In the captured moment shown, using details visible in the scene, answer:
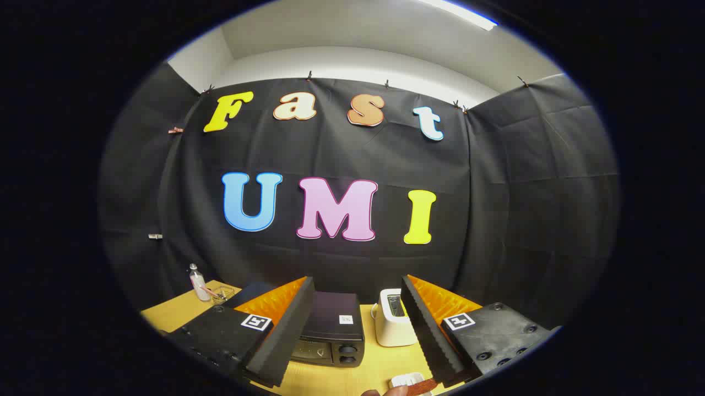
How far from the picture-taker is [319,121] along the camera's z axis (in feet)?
2.632

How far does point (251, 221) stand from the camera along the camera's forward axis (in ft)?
2.396

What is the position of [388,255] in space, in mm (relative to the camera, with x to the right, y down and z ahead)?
(145, 270, 809)

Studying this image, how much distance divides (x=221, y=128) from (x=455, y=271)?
1.656 m

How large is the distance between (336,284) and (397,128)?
95.4 centimetres

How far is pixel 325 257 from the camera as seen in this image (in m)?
0.768

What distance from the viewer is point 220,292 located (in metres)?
0.539

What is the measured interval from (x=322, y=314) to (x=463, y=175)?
103.5 centimetres

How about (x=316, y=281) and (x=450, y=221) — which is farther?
(x=450, y=221)

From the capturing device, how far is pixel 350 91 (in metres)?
0.842

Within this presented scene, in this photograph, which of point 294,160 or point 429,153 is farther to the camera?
point 429,153

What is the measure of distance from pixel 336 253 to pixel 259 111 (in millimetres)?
947

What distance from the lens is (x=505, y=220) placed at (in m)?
0.709

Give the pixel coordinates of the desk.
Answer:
(374,368)

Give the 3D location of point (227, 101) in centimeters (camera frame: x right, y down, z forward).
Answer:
(-81.8, -75.1, 71.3)

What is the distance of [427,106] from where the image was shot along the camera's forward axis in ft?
3.037

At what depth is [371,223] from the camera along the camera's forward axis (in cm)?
81.0

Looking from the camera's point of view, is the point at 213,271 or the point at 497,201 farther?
the point at 497,201
